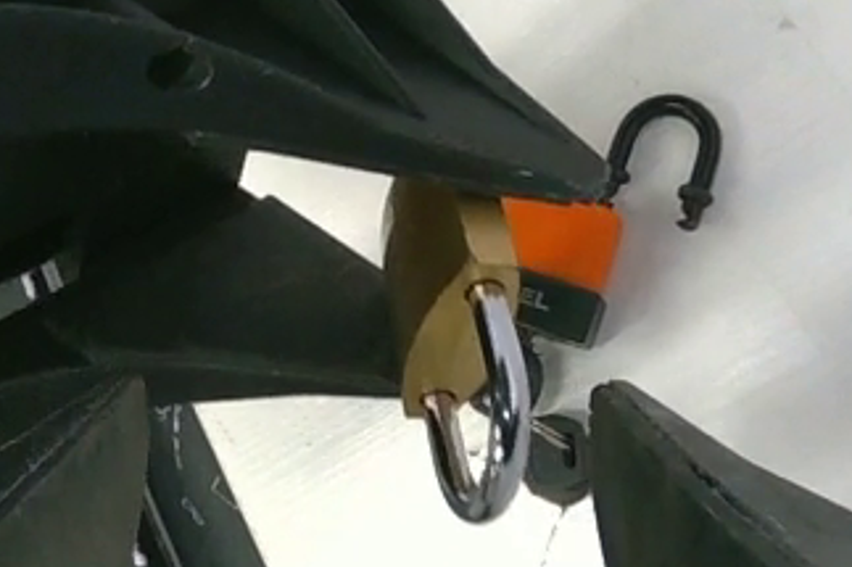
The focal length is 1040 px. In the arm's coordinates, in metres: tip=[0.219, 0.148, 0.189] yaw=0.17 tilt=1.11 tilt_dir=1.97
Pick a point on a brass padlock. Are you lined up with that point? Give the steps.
Brass padlock: at (449, 259)
Spot straight below the gripper: (621, 440)
Error right in the picture ≈ 0.002 m
Error up in the picture ≈ 0.027 m
Picture right, in the arm's axes = (cos(yaw), sin(yaw)) = (cos(0.17), sin(0.17)) = (0.986, 0.169)
Picture up, in the arm's axes = (-sin(yaw), cos(yaw)) = (-0.169, 0.986)
Move = error right × picture right + error up × picture up = 0.002 × (0.986, 0.169) + 0.027 × (-0.169, 0.986) = (-0.003, 0.027) m
New position = tip + move = (0.219, 0.148) + (-0.003, 0.027) = (0.216, 0.175) m
Distance to move = √((-0.003)² + 0.027²) = 0.027 m
Lined up (within 0.02 m)? 0.027 ≥ 0.02, so no
